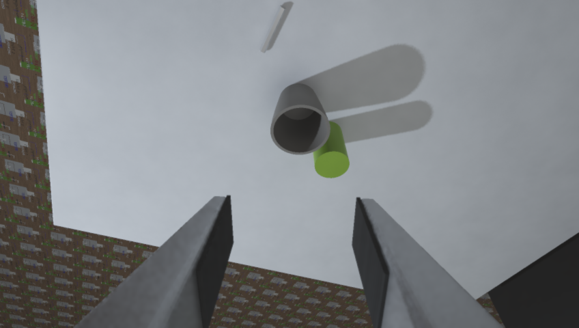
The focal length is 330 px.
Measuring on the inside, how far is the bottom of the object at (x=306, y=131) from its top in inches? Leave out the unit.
1.7

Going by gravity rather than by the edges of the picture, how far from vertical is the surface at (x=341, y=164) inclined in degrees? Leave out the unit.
90

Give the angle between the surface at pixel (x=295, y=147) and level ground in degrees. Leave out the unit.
84

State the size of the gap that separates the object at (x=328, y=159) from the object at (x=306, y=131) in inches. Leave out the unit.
0.3

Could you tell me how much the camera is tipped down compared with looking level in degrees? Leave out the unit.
50

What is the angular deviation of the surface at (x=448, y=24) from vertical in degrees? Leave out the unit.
90

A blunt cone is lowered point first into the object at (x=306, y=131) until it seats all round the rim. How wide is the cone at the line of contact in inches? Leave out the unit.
1.8

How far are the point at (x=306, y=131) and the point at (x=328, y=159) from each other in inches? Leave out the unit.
1.3

